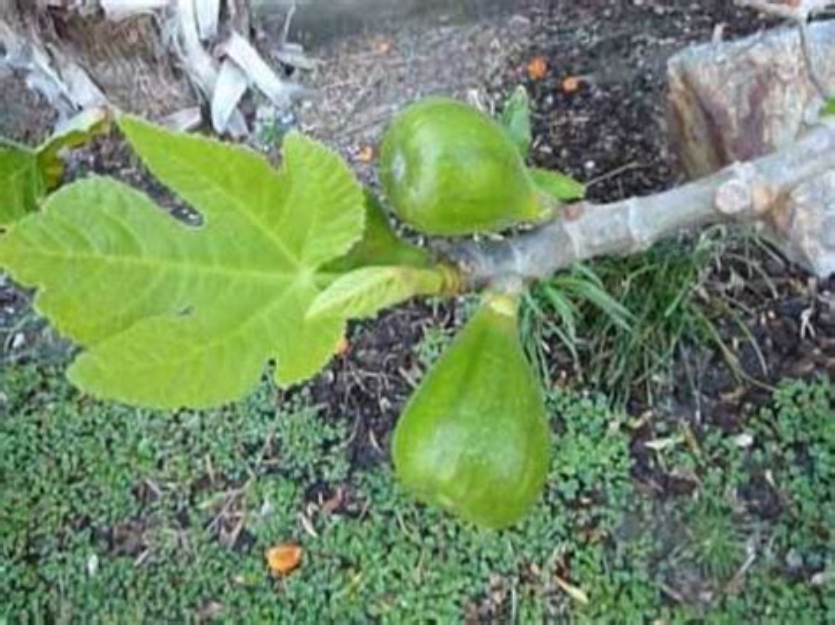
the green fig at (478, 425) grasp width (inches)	2
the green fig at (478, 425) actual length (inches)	3
